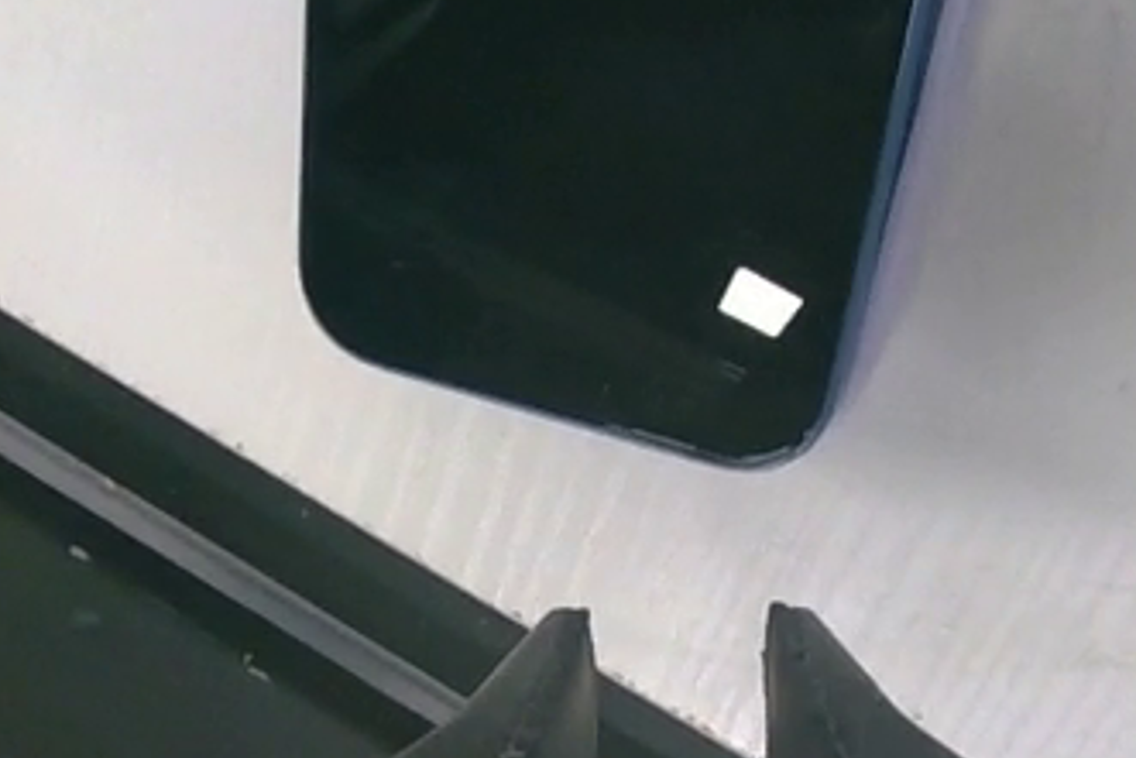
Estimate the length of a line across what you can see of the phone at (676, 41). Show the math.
Actual size ~ 7.5 cm
Endpoints: (309, 28), (923, 51)
Apparent size = sqrt((923 - 309)**2 + (51 - 28)**2) = 614 px
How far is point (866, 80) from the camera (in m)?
0.146
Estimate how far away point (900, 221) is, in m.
0.161
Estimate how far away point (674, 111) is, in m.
0.153
